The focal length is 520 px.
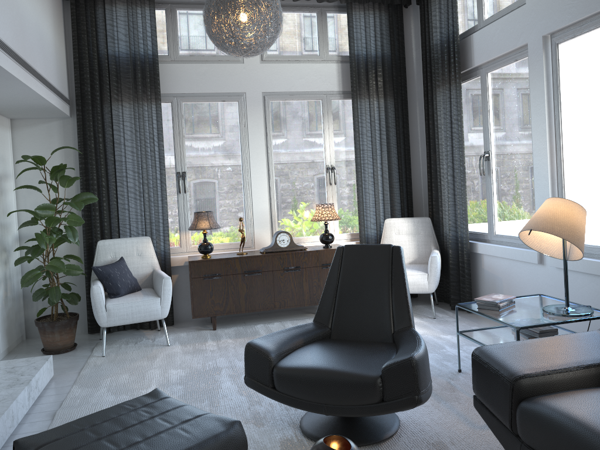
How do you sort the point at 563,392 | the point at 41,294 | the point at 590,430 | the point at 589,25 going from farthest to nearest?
1. the point at 41,294
2. the point at 589,25
3. the point at 563,392
4. the point at 590,430

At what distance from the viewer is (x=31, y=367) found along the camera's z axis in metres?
3.18

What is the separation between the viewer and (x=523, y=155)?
12.7 feet

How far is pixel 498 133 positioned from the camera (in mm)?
4167

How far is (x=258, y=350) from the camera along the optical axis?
7.77 feet

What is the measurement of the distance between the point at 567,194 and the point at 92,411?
3.20 metres

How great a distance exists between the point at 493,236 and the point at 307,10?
2.70m

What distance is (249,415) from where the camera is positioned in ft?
8.69

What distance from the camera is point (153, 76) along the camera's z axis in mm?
4563

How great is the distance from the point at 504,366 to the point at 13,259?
3899 mm

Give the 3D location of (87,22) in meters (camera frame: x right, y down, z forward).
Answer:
(-1.83, -1.56, 4.46)

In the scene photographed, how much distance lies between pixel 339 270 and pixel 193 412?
48.8 inches

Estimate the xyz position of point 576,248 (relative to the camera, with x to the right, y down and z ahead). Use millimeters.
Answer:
(1445, 233, 2715)

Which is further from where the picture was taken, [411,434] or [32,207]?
[32,207]

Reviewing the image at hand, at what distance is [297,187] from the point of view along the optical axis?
5.01 metres

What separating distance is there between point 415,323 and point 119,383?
7.52 ft

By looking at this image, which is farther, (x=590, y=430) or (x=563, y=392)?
(x=563, y=392)

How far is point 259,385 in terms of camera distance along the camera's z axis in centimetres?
236

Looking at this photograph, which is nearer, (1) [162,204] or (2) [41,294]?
(2) [41,294]

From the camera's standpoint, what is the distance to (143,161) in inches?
178

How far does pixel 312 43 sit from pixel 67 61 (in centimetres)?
223

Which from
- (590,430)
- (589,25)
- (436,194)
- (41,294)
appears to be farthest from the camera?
(436,194)

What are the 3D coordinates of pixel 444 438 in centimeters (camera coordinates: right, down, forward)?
(64, 104, 230)
